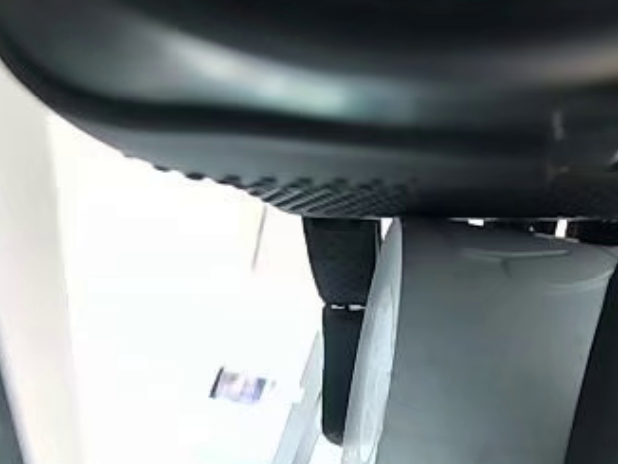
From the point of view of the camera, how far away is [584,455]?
0.185ft

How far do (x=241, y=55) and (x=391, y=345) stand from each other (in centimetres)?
4.2

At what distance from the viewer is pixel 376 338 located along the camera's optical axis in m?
0.092

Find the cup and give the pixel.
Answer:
(461, 411)

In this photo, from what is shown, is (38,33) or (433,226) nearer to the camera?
(38,33)

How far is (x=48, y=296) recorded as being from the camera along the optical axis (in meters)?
0.304

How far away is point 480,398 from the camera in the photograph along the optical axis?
2.75 inches

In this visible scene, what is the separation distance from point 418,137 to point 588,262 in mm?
42

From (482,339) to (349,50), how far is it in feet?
0.139

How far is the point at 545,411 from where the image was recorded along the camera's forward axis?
0.220 feet

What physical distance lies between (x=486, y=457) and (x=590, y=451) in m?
0.016

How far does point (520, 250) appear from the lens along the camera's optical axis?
0.271 feet

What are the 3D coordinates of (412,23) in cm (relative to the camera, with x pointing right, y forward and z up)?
(0.8, 4.6, 1.6)

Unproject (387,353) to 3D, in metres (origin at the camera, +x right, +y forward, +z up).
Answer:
(0.011, 0.078, -0.017)

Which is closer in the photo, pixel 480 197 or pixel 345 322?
pixel 480 197

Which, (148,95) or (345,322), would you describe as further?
(345,322)

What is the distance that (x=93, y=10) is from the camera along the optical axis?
0.174ft

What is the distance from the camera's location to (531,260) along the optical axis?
3.13 inches
